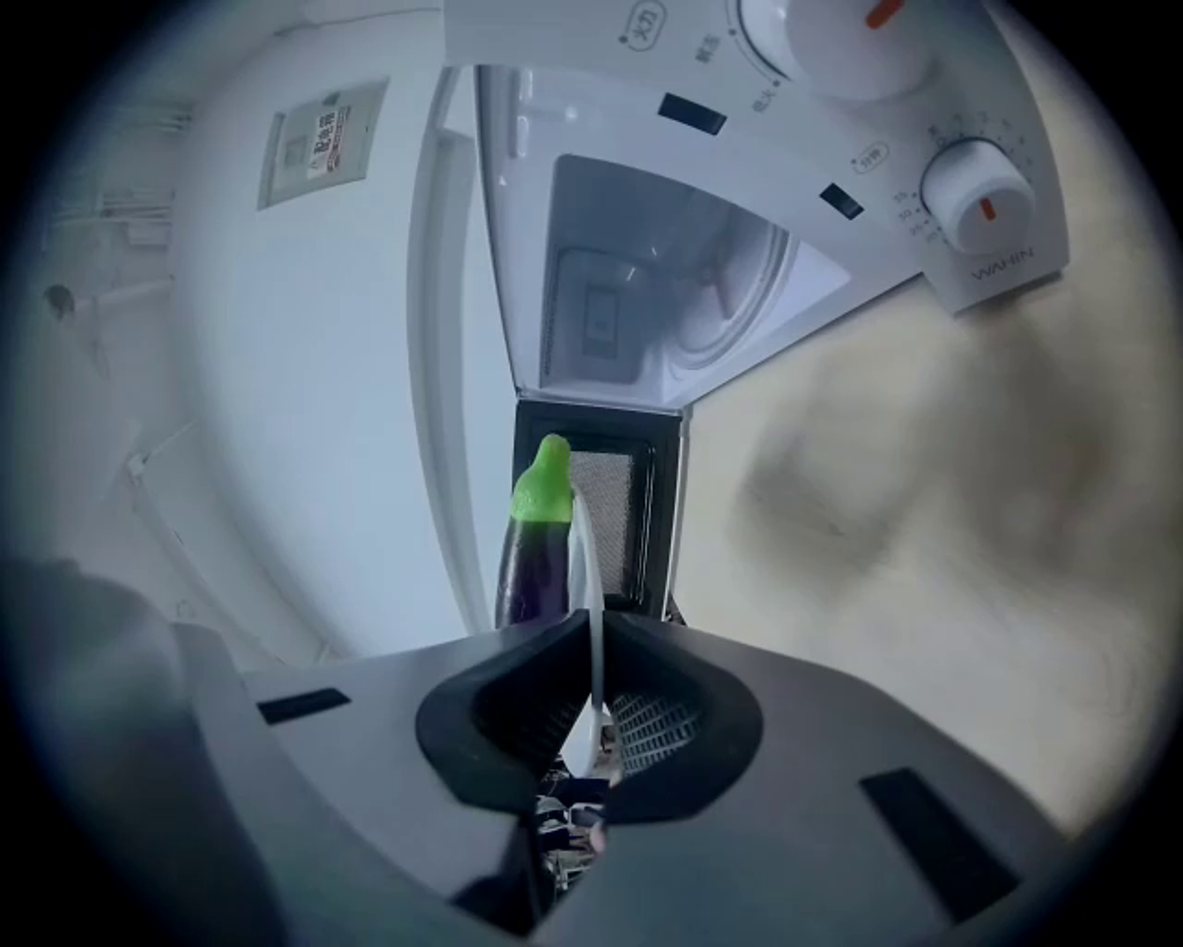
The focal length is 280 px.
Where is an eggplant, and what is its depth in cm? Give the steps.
Position in the image: (531, 583)
Opposite edges: (506, 530), (567, 533)
Size in pixels = √((567 − 506)² + (533 − 530)²) = 61 px
True size ≈ 2.8 cm
Depth = focal length × true size / size in pixels = 280 × 2.8 / 61 = 12.9 cm
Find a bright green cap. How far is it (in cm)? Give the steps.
Position in the image: (544, 485)
Opposite edges: (541, 444), (541, 520)
Size in pixels = 520 − 444 = 76 px
True size ≈ 3.4 cm
Depth = focal length × true size / size in pixels = 280 × 3.4 / 76 = 12.5 cm
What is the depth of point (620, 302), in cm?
40.8
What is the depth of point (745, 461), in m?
0.290
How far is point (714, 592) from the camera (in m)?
0.325
